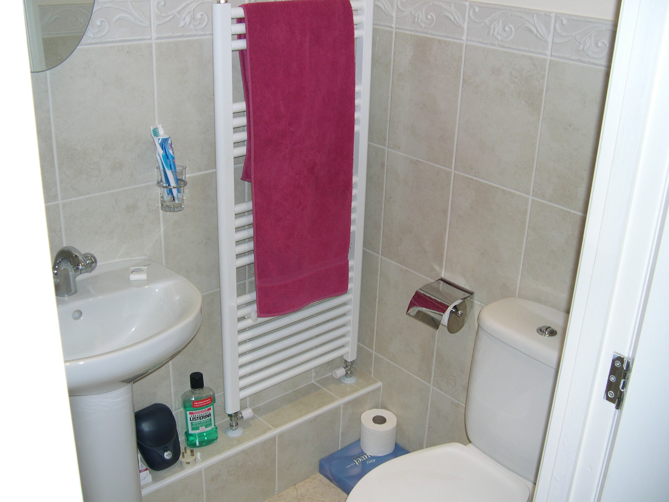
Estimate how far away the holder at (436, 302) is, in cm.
203.1
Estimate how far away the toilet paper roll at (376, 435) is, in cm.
238.1
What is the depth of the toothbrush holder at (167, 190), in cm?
175.6
